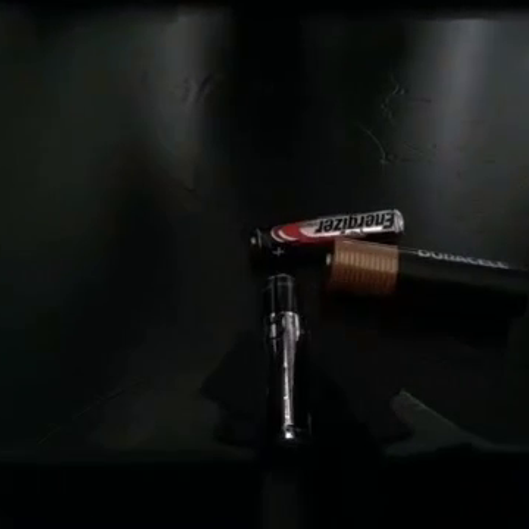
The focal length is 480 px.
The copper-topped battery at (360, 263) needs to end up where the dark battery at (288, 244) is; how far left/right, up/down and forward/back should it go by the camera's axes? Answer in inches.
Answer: 0.6 inches to the left, 0.2 inches up and 0.4 inches forward
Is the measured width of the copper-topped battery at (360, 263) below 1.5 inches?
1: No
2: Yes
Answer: 2
